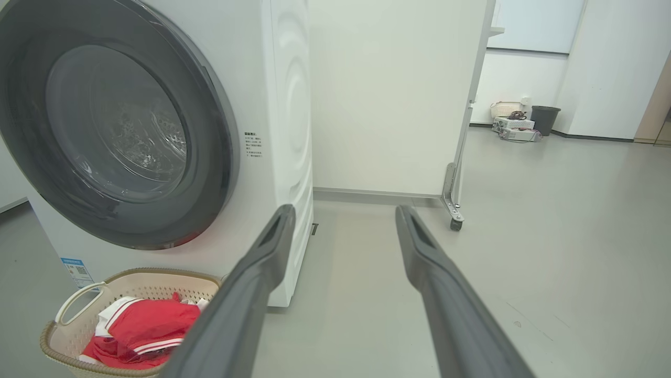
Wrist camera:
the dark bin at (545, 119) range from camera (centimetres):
287.2
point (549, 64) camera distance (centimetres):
297.0
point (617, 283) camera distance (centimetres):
75.8
